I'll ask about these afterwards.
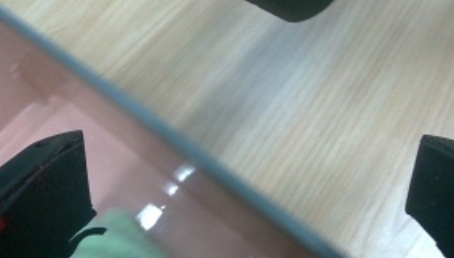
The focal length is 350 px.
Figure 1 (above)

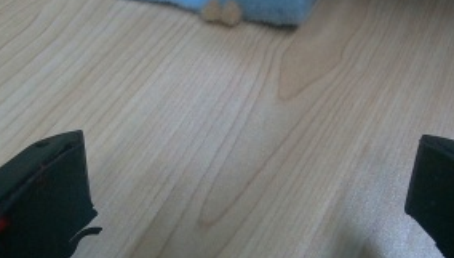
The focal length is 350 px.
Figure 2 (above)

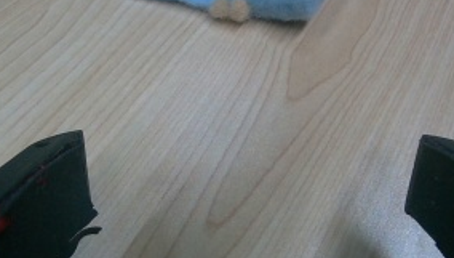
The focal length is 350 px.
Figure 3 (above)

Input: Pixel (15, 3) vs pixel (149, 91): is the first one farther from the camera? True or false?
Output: true
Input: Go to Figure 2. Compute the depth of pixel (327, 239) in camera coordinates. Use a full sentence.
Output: The distance between the lens and pixel (327, 239) is 11.0 cm.
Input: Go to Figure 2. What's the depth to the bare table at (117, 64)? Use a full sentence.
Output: Measured from the camera, the bare table at (117, 64) is 15.2 cm away.
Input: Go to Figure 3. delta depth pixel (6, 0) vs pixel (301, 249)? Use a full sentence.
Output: Compared with pixel (301, 249), pixel (6, 0) is farther from the lens by 7.0 cm.
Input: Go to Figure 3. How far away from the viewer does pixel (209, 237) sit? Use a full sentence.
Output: Pixel (209, 237) lies at roughly 11.0 cm from the camera.
